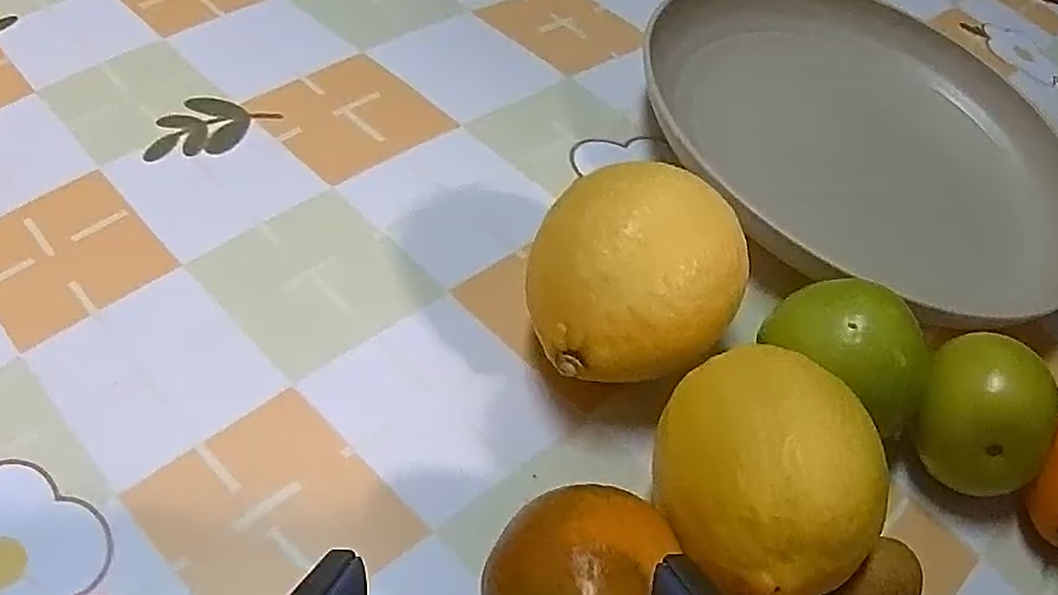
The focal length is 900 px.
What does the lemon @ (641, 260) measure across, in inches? 2.3 in
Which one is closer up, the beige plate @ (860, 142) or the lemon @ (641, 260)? The lemon
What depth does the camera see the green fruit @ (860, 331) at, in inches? 8.9 in
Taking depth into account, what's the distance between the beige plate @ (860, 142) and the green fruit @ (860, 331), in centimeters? 14.3 cm
